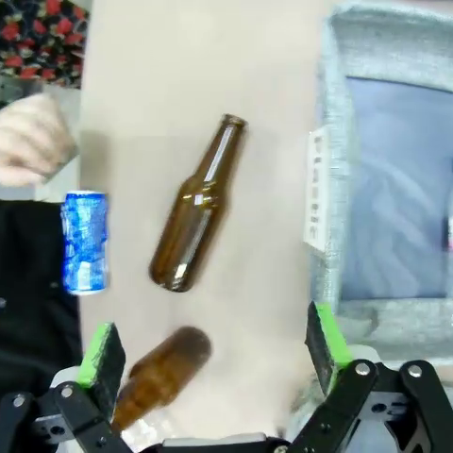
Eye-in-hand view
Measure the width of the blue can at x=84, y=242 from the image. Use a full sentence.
The width across the blue can at x=84, y=242 works out to 5.5cm.
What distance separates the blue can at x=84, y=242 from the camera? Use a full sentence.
Relative to the camera, the blue can at x=84, y=242 sits at a depth of 39.7cm.
